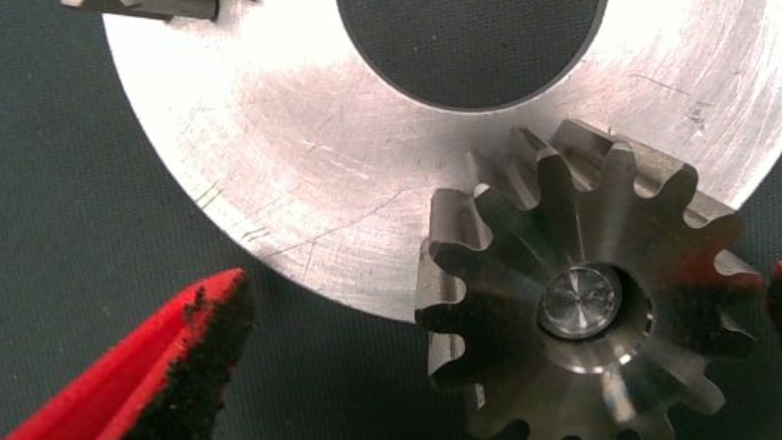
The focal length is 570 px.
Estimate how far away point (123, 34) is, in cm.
10.5
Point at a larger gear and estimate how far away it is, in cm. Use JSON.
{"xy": [582, 311], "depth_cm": 8.7}
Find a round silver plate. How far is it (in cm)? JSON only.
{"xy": [279, 150], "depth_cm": 10.9}
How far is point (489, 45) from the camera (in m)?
0.113
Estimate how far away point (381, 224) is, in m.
0.112
